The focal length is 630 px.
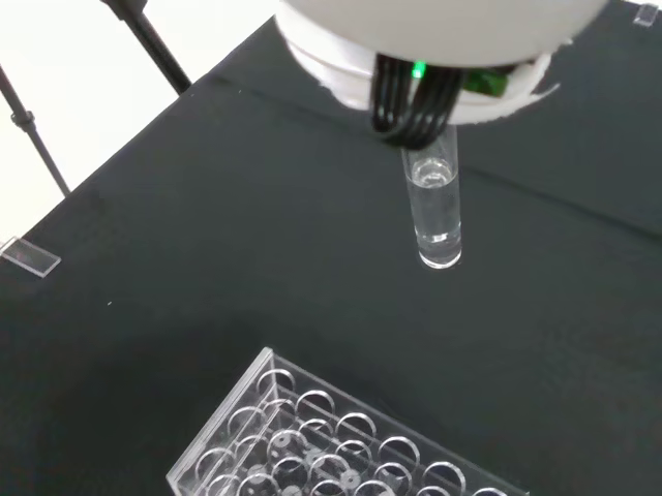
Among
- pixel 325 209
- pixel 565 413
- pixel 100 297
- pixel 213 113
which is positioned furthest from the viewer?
pixel 213 113

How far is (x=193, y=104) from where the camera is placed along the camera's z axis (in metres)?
0.570

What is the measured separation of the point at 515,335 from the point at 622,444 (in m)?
0.089

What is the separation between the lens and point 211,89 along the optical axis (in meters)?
0.583

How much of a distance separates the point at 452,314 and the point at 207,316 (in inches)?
6.59

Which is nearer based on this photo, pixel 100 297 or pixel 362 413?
pixel 362 413

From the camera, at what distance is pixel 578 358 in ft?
1.349

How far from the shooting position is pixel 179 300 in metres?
0.439

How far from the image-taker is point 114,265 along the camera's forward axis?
45.8 cm

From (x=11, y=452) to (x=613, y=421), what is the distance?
0.358m

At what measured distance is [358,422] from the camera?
1.082 ft

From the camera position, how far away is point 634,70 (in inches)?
23.56

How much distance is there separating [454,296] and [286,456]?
161 millimetres

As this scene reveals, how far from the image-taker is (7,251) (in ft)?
1.521

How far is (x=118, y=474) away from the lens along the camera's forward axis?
1.201 feet

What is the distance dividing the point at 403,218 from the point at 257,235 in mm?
113

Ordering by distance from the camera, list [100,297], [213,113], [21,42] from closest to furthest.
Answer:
[100,297] → [213,113] → [21,42]

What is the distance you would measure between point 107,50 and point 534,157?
0.882 metres

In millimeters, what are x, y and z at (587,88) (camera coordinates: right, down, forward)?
(231, -147, 582)

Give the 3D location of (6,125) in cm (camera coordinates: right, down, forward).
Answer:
(-56.9, -21.6, 111.0)

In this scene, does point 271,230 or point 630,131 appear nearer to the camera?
point 271,230

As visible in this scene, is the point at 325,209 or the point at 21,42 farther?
the point at 21,42

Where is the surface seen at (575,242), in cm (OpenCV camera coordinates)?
(17.9, -0.5, 47.0)
